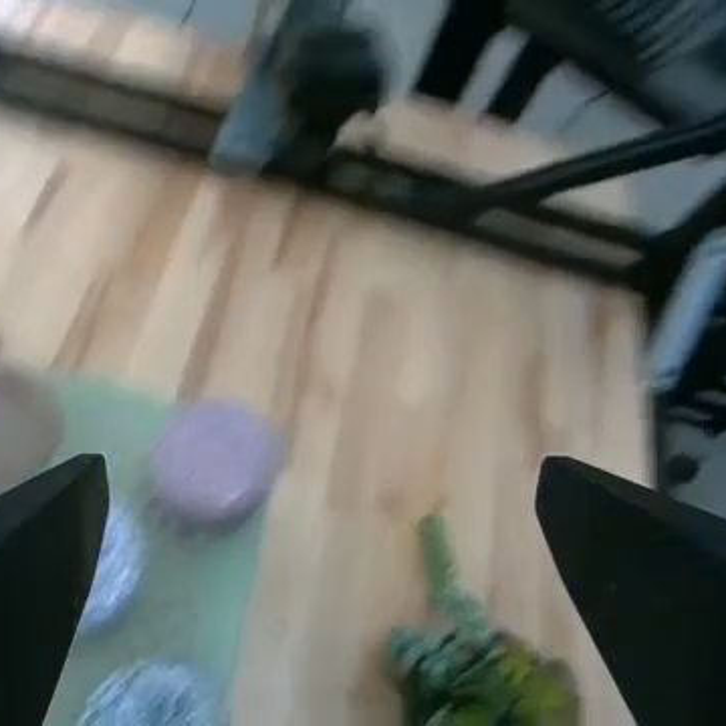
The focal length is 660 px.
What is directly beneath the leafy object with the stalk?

The wooden tabletop

Is the point at (214, 462) found on the right side of the jaws from the camera's view?

No.

How far ahead, along the approach direction, is the point at (214, 462) from the gripper fingers?

Close to 18.2 cm.

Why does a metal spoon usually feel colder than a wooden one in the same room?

Metal conducts heat away from your hand faster than wood does.

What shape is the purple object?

It is round, like a disc.

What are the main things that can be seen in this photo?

A wooden tabletop, a pale green mat, a purple disc, shiny bluish-silver items, a leafy green object and some dark equipment can be seen.

